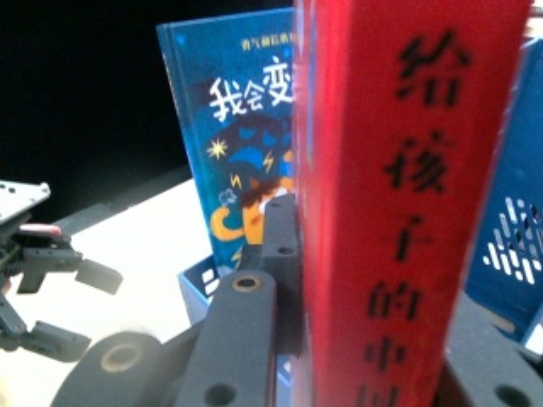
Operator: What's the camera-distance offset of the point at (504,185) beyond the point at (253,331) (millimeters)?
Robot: 272 mm
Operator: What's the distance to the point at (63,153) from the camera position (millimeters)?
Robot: 947 mm
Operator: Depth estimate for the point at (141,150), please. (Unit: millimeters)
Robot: 1079 mm
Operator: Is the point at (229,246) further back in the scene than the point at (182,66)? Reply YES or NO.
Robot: YES
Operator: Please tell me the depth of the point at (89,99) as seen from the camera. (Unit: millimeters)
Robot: 933 mm
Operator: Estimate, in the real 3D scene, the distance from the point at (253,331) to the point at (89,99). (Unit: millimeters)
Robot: 1023 mm
